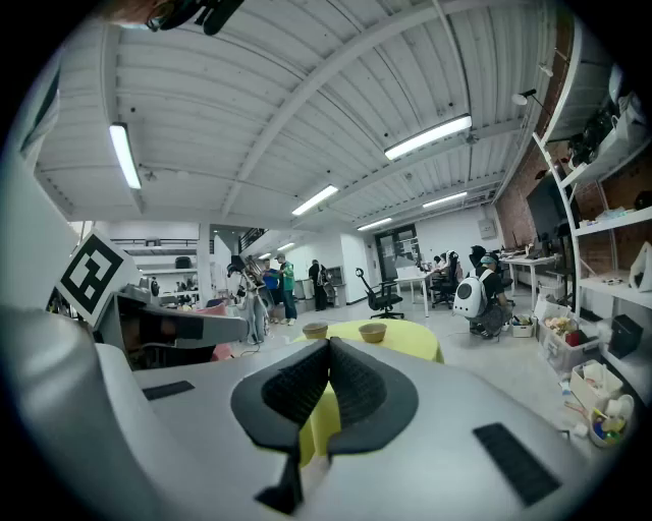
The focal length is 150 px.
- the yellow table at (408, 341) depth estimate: 0.53 m
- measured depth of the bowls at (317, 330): 0.63 m
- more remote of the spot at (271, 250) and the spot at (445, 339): the spot at (271, 250)
